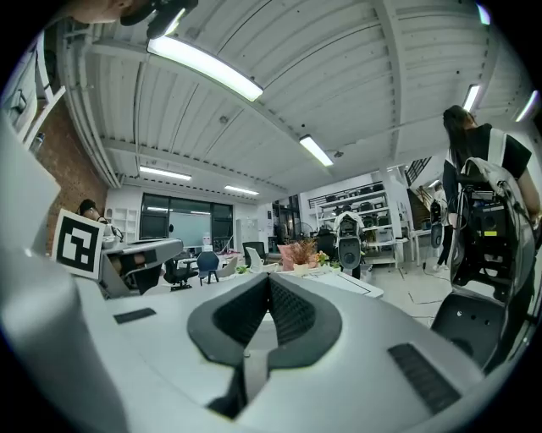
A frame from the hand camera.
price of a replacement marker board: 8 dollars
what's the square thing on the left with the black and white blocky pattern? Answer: it's a printed fiducial marker, like the tags used for camera tracking.
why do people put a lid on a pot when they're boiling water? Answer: the lid traps heat and steam, so the water boils faster.
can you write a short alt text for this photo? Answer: fisheye view of a bright workshop-style room with office chairs, shelves and a person standing on the right.
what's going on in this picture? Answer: a wide-angle camera on a grey device looks out over a white-ceilinged room with chairs, shelves, some plants and a person with long dark hair standing beside some equipment on the right.
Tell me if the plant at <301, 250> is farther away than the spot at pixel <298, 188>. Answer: No
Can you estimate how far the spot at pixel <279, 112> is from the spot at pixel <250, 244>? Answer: Approximately 2.48 meters
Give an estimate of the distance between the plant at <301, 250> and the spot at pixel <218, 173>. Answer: Approximately 2.86 meters
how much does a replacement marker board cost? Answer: 8 dollars
